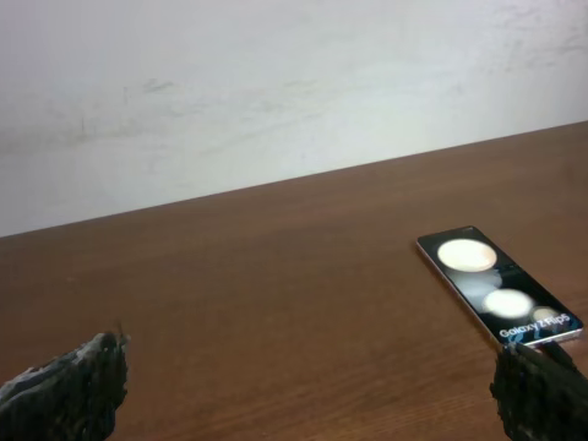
the phone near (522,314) approach depth from fingertips: 7.4 inches
the phone horizontal offset from tool tip: 6.6 inches right
